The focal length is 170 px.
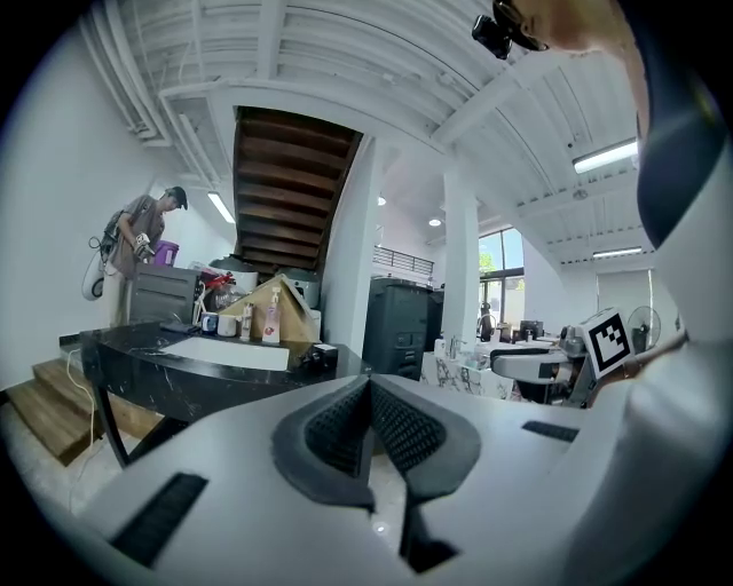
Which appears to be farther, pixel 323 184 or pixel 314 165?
pixel 323 184

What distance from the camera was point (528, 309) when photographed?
435.0 cm

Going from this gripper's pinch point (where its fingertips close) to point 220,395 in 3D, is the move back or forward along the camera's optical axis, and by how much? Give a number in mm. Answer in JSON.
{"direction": "forward", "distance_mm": 187}

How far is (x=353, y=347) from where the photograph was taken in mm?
1162

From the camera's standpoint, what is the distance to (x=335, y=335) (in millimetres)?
1600

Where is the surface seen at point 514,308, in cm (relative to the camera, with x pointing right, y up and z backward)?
(501.0, -53.4, -481.7)

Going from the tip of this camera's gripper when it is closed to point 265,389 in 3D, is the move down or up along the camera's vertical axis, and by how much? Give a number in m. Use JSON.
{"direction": "down", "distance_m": 0.175}

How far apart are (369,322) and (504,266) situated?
249.44 inches

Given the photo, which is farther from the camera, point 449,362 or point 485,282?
point 485,282

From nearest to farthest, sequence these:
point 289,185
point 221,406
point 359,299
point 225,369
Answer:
point 221,406 < point 225,369 < point 359,299 < point 289,185

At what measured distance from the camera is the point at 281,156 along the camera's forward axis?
4.703ft

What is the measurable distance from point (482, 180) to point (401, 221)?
4.268m

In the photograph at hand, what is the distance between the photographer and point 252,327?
0.751m

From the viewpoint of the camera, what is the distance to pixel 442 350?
1.064 m

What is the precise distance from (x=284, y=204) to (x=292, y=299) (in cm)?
174.2

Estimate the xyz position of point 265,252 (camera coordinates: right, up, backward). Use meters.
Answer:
(-1.594, 0.634, -2.448)

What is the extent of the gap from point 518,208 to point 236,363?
3.675 meters

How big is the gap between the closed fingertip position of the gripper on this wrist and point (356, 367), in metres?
0.511

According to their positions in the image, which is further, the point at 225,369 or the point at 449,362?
the point at 449,362

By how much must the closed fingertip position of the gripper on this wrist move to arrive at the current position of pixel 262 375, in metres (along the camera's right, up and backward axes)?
(-0.276, -0.162, -0.272)

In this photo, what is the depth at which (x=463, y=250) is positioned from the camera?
4.519 ft

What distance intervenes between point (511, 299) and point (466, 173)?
17.960 ft

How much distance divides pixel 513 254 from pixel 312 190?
6.577m

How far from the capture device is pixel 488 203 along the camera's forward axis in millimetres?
1884

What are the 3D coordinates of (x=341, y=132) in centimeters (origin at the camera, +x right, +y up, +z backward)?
(-25.8, 165.8, -139.3)

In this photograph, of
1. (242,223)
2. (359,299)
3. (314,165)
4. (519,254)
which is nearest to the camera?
(359,299)

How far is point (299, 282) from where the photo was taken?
5.756 ft
